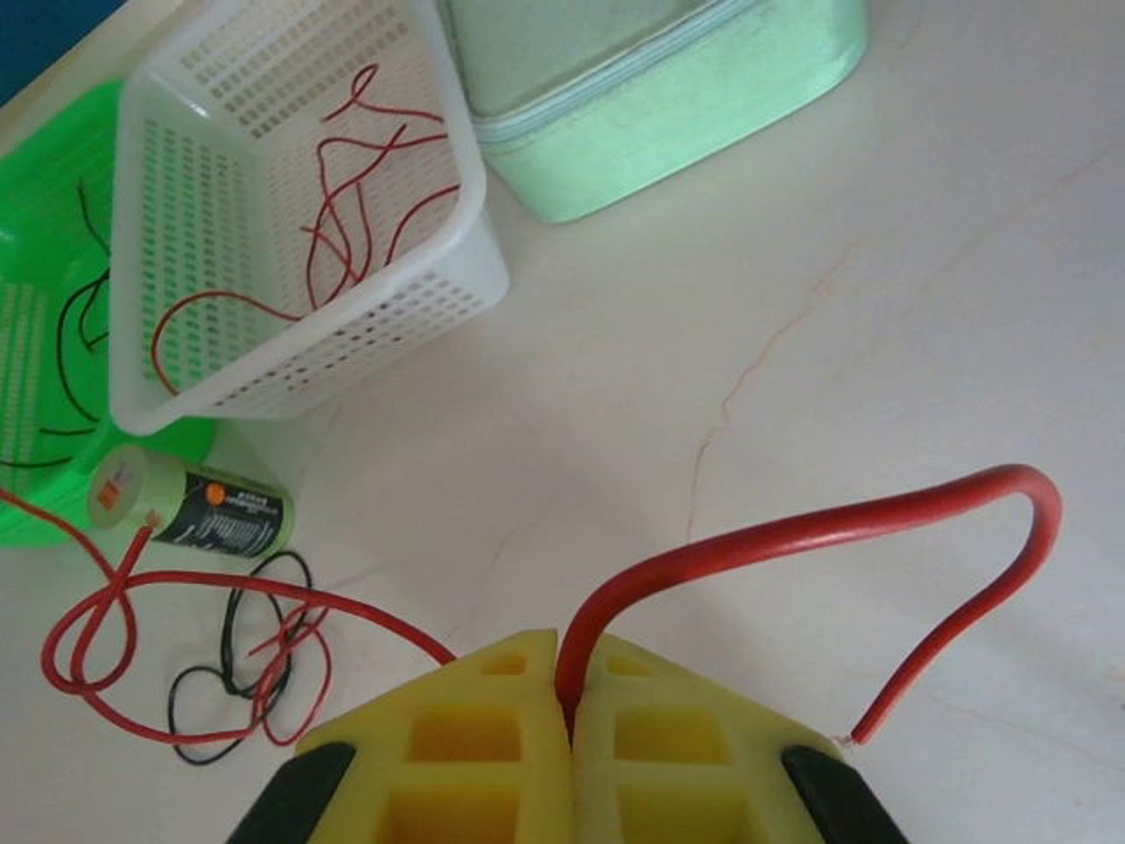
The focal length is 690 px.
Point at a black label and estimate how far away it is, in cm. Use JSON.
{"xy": [224, 517], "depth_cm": 40.5}
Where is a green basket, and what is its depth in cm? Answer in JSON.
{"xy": [53, 259], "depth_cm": 66.8}
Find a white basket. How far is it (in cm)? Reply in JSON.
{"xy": [217, 192], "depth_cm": 54.5}
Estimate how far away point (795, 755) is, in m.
0.063
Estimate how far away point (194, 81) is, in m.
0.550
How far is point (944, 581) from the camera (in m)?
0.284
